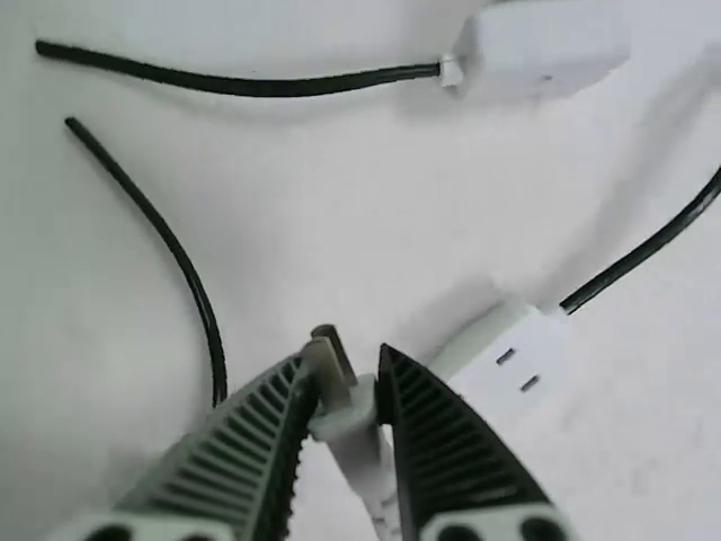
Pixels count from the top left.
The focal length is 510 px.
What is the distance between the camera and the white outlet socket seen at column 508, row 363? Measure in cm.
17.8 centimetres
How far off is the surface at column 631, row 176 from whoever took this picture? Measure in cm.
17.8 centimetres
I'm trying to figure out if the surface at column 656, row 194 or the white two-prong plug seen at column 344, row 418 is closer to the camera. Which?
the white two-prong plug seen at column 344, row 418
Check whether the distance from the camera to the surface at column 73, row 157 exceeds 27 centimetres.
no
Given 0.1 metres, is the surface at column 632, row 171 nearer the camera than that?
no
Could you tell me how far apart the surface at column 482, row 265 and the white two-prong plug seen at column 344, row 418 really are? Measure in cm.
8.4 centimetres
